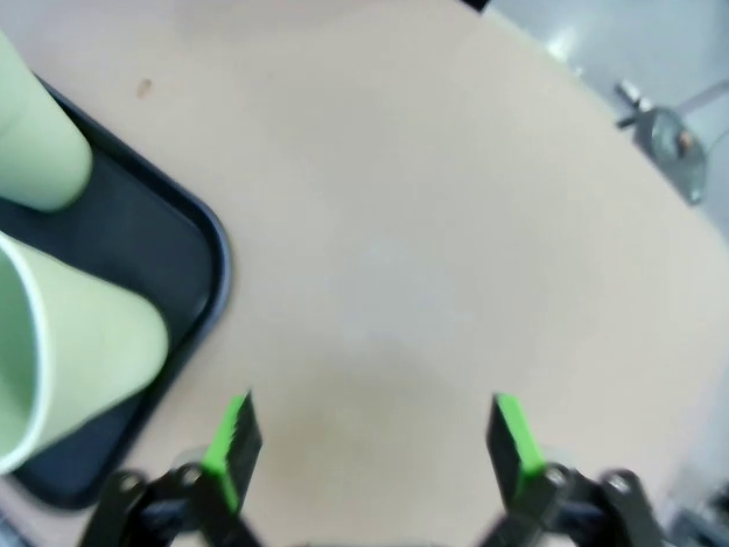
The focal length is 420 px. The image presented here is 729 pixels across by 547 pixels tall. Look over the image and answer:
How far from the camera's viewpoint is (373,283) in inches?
11.02

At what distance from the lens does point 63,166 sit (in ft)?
0.722

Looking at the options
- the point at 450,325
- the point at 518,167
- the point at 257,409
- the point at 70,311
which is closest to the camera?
the point at 70,311

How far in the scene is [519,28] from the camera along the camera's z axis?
1.488m

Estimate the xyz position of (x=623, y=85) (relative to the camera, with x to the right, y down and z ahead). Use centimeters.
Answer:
(116.5, -85.7, 153.4)

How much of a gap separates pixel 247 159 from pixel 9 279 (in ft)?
0.582

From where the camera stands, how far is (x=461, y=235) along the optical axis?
0.293 meters

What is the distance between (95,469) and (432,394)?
0.247 metres

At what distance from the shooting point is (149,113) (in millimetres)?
273

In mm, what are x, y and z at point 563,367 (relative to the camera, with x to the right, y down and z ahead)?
(152, 71, 293)

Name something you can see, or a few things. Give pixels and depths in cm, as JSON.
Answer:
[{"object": "tray", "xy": [175, 254], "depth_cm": 26.2}]

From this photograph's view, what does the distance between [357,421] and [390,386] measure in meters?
0.032

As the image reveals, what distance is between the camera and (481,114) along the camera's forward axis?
310 mm

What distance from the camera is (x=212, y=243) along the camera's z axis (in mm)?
263

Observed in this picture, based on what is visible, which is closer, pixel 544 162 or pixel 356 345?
pixel 356 345

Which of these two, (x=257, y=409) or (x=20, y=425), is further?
(x=257, y=409)

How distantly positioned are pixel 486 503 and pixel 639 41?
2321mm

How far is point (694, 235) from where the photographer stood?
0.333 m
